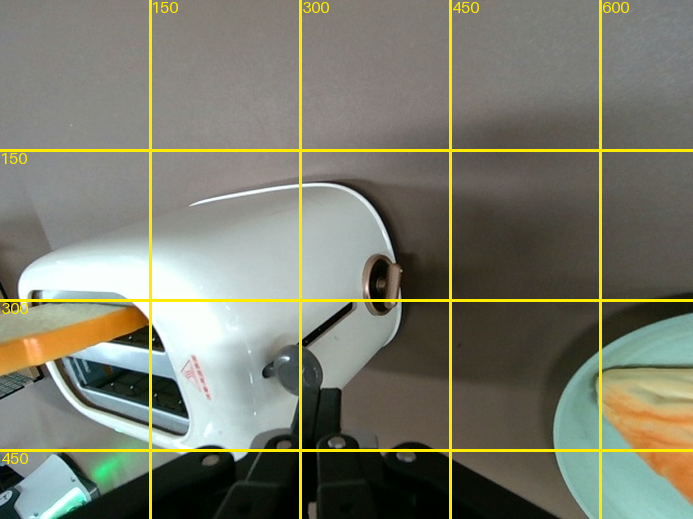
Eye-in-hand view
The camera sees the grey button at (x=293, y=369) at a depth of 7 inches.
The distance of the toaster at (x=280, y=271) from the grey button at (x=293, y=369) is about 2 inches.
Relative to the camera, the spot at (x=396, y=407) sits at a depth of 14 inches.
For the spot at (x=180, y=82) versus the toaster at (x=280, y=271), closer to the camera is the toaster at (x=280, y=271).
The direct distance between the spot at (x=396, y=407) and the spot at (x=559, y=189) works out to 9 inches.
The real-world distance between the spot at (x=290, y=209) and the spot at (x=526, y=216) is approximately 6 inches.
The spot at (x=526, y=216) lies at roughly 10 inches from the camera.
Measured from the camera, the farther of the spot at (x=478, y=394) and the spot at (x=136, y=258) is the spot at (x=478, y=394).
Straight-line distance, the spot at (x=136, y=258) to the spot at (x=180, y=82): 9 inches.
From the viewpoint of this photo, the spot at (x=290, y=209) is 10 inches away.
